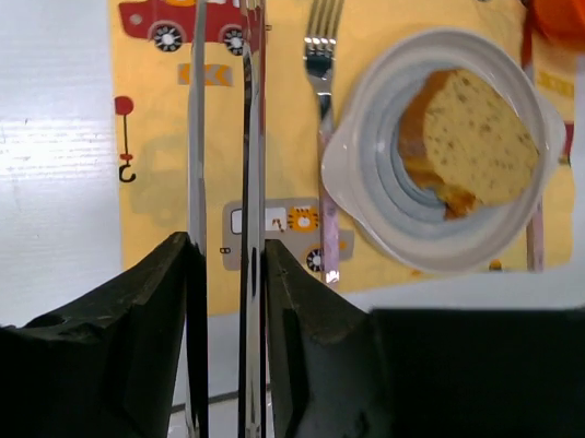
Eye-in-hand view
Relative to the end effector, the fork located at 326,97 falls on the right.
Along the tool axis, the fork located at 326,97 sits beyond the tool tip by 177 mm.
